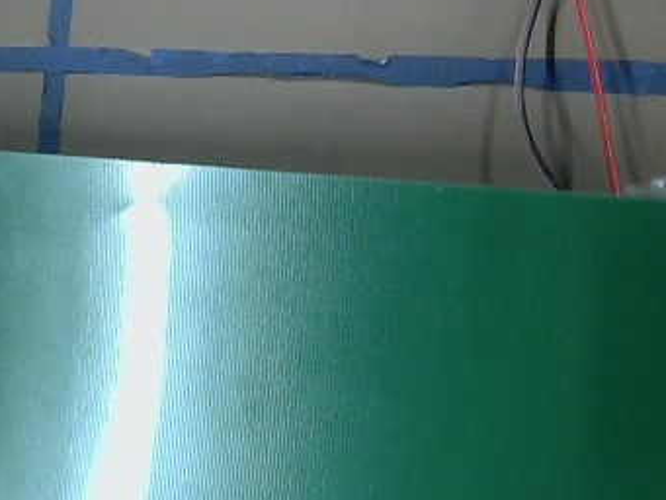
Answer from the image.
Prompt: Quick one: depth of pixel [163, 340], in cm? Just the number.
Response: 24.8

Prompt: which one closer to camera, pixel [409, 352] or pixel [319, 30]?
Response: pixel [409, 352]

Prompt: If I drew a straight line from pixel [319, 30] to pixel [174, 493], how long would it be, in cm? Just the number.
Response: 15.8

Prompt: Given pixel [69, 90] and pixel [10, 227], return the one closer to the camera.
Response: pixel [10, 227]

